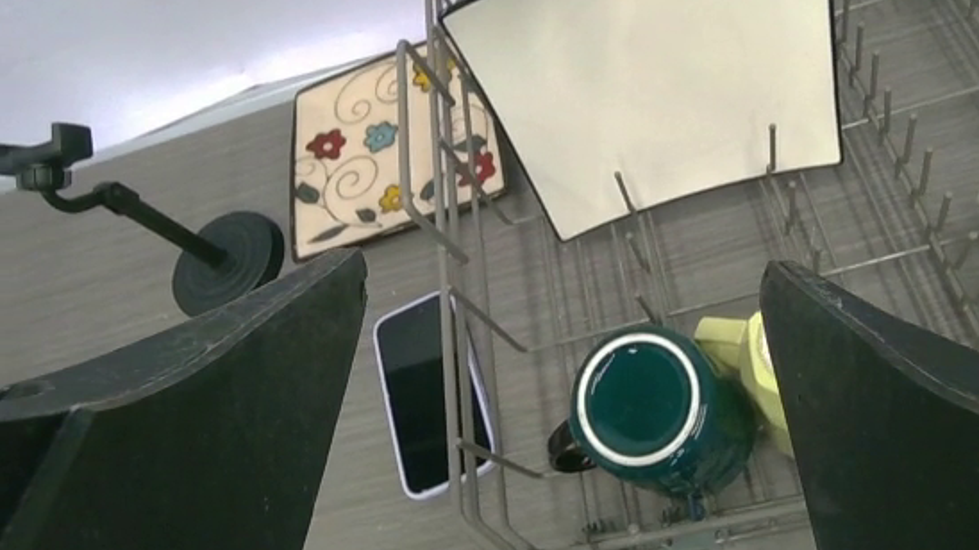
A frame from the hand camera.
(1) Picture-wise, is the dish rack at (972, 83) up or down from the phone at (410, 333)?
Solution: up
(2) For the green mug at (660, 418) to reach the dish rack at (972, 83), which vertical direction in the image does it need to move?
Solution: up
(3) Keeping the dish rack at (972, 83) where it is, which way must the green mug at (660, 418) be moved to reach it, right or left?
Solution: right
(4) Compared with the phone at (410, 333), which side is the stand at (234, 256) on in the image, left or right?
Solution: left
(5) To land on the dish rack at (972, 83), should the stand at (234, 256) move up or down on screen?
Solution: up
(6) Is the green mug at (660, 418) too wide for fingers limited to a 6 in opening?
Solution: no
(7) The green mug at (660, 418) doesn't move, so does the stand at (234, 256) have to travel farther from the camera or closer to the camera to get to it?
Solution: closer
